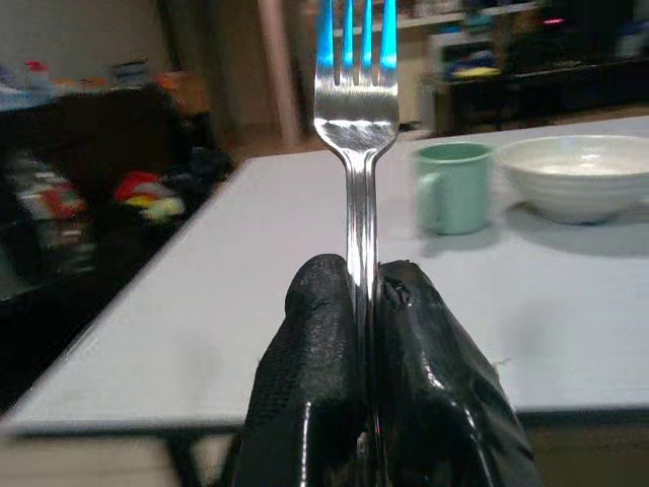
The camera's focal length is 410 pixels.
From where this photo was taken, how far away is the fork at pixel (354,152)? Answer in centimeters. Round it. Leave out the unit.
11
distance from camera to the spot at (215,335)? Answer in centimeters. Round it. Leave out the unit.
31
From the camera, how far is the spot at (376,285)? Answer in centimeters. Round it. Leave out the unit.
9
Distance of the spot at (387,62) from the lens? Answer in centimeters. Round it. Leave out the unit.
12
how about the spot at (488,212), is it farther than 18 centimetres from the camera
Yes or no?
yes
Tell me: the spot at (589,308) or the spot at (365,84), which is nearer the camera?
spot at (365,84)
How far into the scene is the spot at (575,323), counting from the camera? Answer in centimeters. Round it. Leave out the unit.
27
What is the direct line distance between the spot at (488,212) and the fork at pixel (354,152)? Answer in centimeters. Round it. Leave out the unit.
33
